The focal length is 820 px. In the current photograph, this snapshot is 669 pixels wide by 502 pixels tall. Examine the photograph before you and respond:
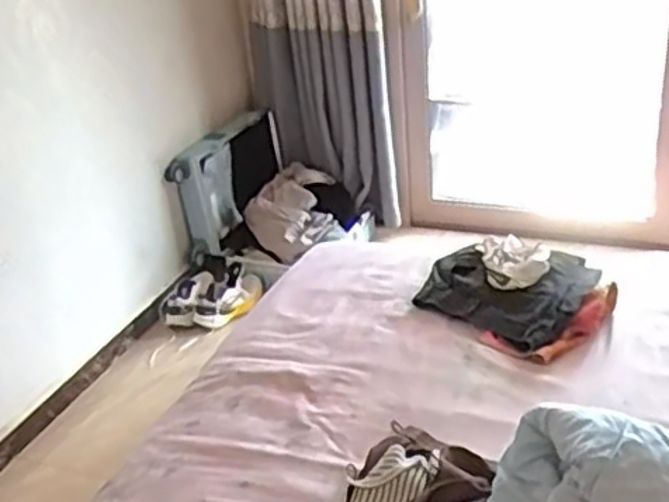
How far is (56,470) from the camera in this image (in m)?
2.016

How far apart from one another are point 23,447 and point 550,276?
1413 millimetres

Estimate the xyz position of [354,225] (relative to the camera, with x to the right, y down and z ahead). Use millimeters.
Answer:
(68, -85, 2727)

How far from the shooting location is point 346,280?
72.72 inches

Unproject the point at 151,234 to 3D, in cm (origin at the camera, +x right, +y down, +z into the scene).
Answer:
(-54.7, -5.0, 246.2)

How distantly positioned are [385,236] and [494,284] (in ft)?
3.790

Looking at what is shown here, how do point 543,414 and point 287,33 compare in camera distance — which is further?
point 287,33

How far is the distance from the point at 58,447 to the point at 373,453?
1088 mm

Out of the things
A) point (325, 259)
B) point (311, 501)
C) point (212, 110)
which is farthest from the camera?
point (212, 110)

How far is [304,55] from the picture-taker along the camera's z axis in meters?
2.657

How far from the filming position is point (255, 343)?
166.1cm

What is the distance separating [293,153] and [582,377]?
1.566 meters

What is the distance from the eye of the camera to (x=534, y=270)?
171.9 cm

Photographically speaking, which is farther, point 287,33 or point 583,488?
point 287,33

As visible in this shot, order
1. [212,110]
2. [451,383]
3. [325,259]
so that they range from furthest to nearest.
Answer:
[212,110] → [325,259] → [451,383]

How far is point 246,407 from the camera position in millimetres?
1509

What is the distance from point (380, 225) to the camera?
2821 mm

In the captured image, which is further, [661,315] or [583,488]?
[661,315]

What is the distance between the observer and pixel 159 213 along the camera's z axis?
2.479 meters

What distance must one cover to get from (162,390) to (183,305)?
0.289 m

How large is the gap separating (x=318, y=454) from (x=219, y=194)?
1447 millimetres

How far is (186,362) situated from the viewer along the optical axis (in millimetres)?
2384

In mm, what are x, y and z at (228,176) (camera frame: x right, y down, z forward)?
(-347, -244, 2690)
